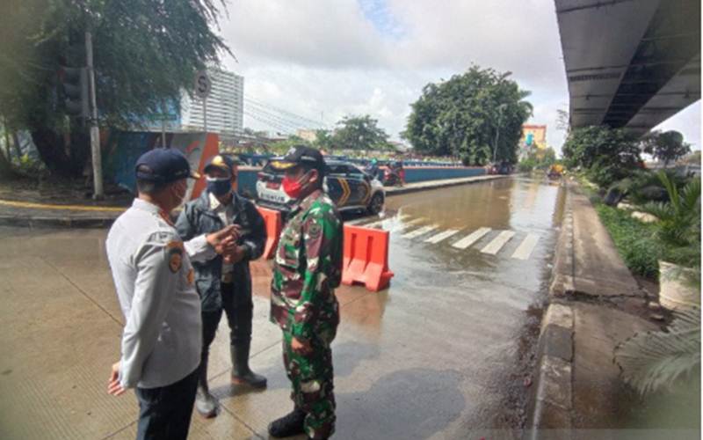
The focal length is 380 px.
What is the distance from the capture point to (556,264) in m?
6.62

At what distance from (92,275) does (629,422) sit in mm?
5901

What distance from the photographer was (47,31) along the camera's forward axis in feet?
29.2

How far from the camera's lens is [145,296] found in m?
1.38

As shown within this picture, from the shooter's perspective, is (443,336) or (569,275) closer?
(443,336)

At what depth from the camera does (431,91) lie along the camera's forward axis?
44.8 meters

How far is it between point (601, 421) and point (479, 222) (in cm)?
952

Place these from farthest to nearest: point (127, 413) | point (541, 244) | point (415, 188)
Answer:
point (415, 188) > point (541, 244) > point (127, 413)

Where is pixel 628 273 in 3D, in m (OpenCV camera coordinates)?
(4.36, 0.84, 5.97)

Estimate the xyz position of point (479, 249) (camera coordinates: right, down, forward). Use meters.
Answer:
(2.73, 0.63, 8.11)

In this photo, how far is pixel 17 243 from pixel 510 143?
46.3 metres

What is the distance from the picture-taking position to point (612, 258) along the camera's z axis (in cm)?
691

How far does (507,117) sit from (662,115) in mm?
25030

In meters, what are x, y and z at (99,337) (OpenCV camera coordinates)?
(-2.31, 1.08, 3.48)

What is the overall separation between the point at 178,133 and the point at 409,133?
1512 inches

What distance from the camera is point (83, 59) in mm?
9344

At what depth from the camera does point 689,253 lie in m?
3.98

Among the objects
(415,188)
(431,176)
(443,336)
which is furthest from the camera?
(431,176)

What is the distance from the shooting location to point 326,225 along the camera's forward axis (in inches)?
77.5

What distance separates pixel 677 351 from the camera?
2422 millimetres

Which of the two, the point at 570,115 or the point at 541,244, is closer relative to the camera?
the point at 541,244

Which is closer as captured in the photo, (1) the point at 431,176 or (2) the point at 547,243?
(2) the point at 547,243

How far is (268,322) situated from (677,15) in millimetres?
8420
